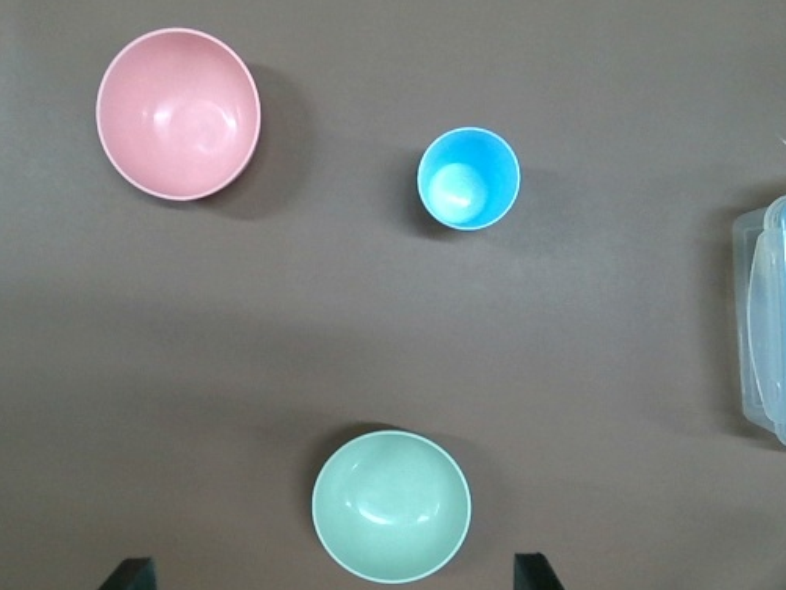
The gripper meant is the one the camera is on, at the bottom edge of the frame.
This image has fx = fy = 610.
What is the Euclidean distance from the gripper fingertips to the blue bowl at (x=469, y=170)? -> roughly 43cm
